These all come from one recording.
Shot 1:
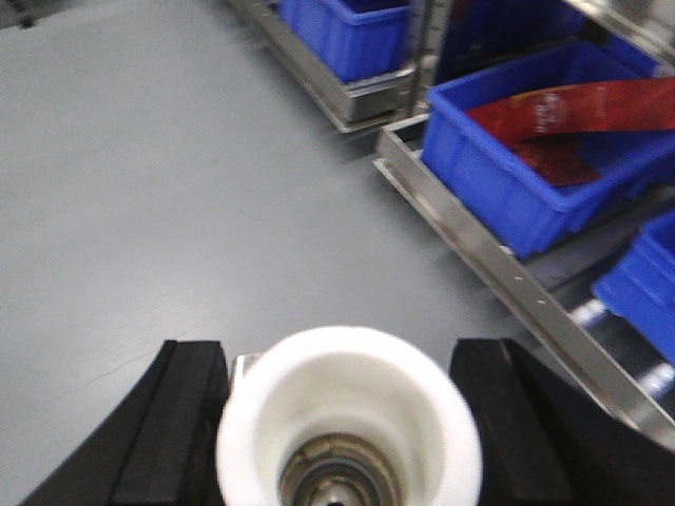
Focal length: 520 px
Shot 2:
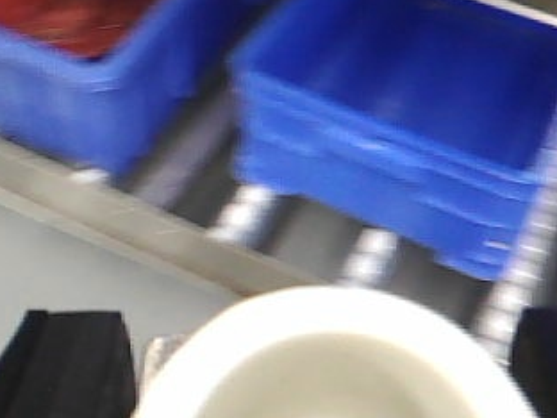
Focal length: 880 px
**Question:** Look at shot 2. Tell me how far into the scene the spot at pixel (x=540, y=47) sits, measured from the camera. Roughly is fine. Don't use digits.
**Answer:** one hundred one centimetres

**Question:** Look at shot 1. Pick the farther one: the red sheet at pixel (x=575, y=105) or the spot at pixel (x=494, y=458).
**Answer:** the red sheet at pixel (x=575, y=105)

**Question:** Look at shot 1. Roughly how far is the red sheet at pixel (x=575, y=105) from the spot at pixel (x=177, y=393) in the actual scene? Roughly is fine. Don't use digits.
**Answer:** one hundred eighteen centimetres

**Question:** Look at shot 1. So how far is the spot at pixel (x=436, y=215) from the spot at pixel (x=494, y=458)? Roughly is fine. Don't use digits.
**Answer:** one hundred four centimetres

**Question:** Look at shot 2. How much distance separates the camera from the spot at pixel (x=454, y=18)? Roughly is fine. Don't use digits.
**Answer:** one hundred four centimetres

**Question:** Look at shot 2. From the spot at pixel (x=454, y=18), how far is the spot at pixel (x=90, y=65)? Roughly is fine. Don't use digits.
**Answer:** forty-four centimetres

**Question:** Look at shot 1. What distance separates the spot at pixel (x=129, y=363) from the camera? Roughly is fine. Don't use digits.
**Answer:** one hundred twenty-two centimetres

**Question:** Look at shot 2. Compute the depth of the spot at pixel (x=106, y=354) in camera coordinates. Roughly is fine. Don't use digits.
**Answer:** eleven centimetres

